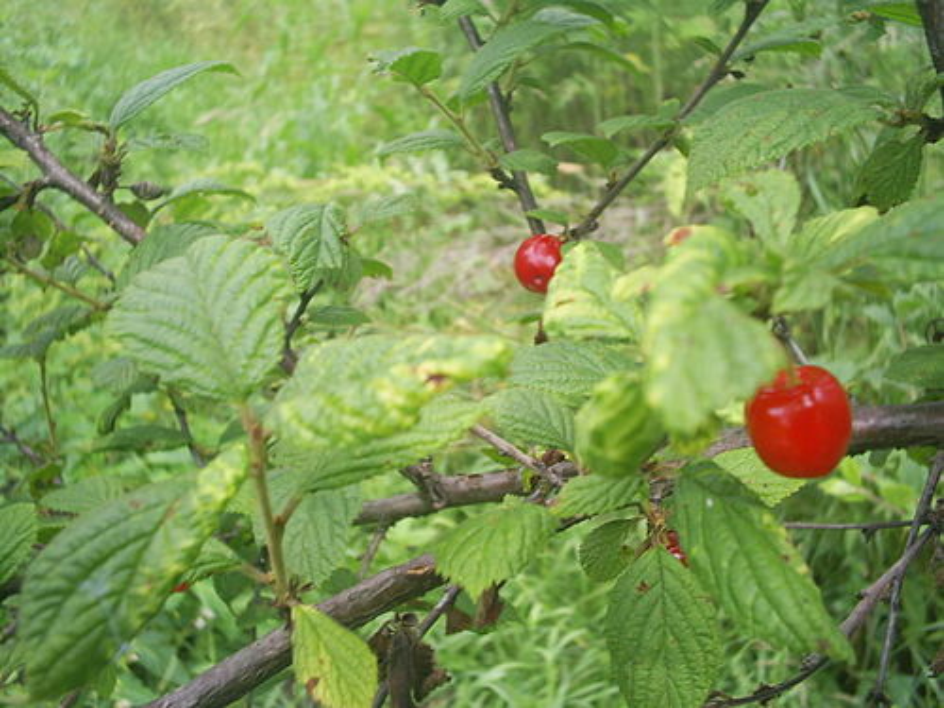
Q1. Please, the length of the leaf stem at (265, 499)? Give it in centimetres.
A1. Roughly 2.5 cm.

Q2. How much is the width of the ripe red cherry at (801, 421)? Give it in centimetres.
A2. Roughly 1.4 cm.

